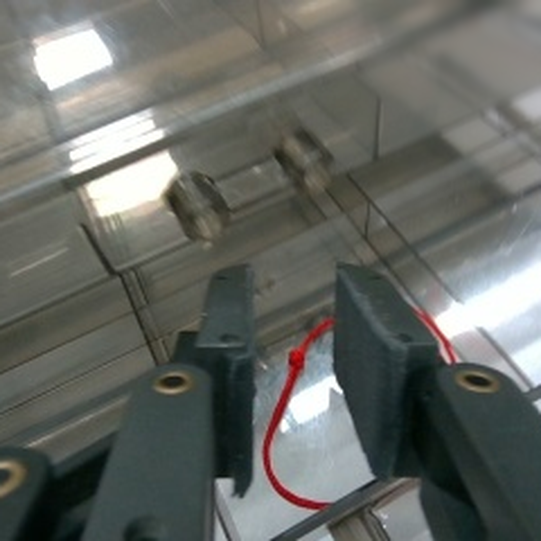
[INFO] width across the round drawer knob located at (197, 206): 1 centimeter.
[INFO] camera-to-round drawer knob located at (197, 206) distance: 10 centimeters.
